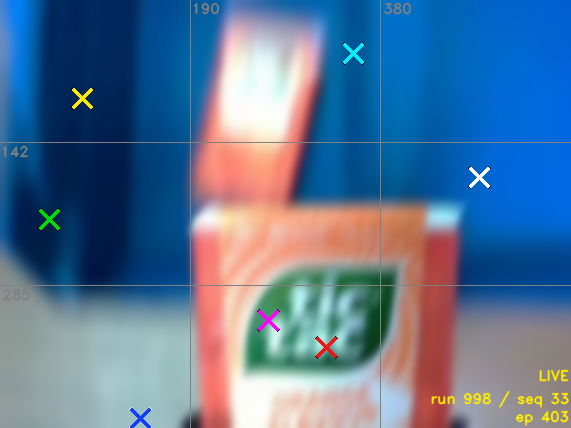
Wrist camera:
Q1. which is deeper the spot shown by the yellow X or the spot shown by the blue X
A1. spot shown by the blue X

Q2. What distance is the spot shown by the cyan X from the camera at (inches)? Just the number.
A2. 9.4

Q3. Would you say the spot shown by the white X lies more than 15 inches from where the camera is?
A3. No.

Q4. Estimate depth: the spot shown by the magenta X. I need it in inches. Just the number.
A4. 2.7

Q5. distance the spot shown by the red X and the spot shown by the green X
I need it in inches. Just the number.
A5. 4.9

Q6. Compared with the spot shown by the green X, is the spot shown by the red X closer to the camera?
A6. Yes.

